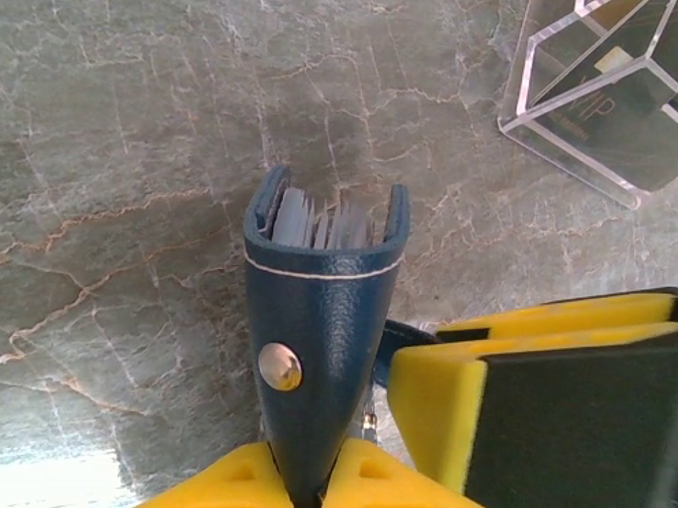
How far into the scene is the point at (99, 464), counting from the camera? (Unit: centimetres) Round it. Roughly 13 cm.
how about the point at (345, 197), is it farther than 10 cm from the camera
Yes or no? Yes.
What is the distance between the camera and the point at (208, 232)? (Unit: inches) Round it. Roughly 5 in.
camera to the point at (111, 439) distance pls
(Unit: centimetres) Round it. Roughly 13 cm.
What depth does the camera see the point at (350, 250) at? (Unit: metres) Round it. Roughly 0.07 m.
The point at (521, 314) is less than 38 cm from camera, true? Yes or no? Yes.
